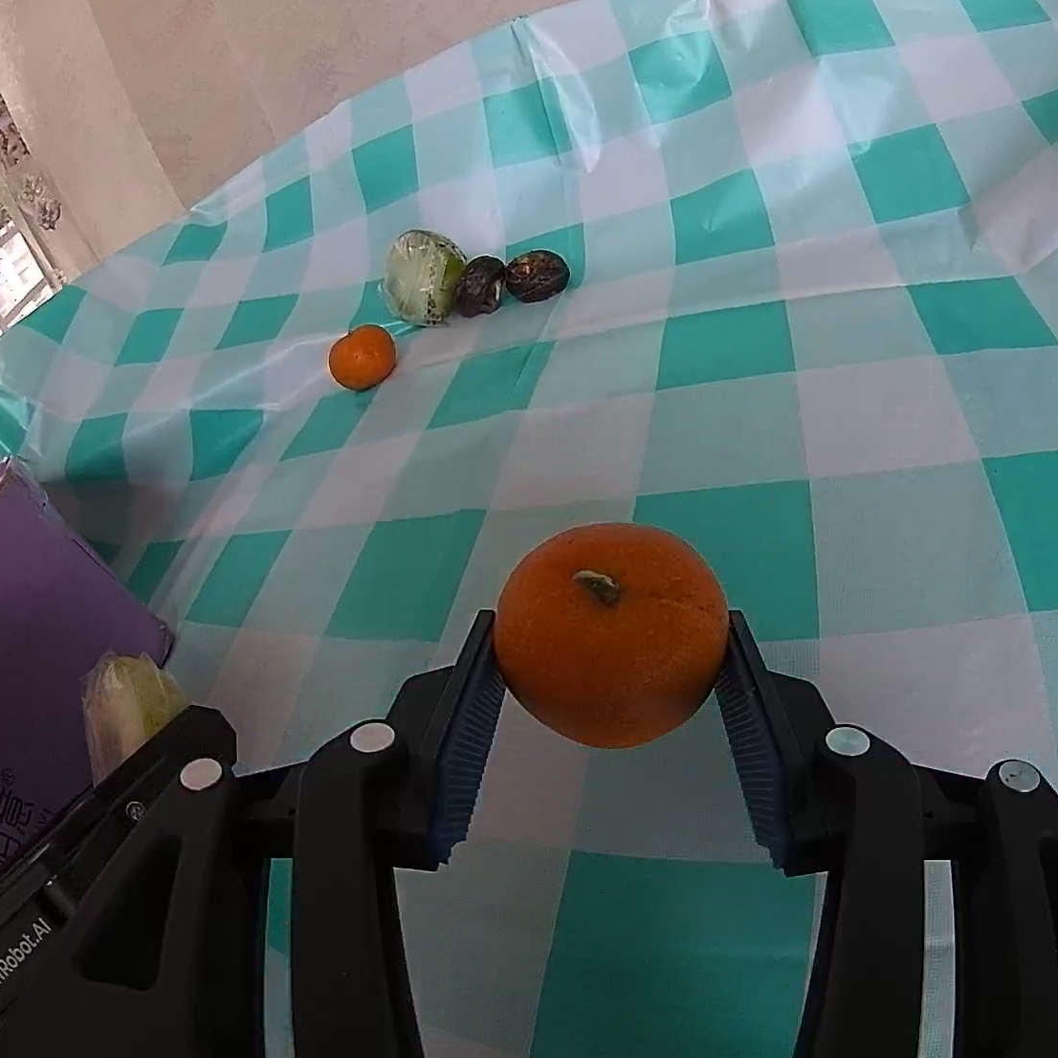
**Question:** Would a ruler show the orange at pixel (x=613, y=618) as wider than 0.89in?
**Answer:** Yes

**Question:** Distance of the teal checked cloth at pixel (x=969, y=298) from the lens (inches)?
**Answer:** The camera is 8.3in from the teal checked cloth at pixel (x=969, y=298).

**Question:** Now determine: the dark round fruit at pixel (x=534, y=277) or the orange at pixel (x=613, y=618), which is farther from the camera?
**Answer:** The dark round fruit sits farther back.

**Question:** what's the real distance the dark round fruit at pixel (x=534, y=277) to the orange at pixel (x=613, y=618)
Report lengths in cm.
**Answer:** 26.8cm or so.

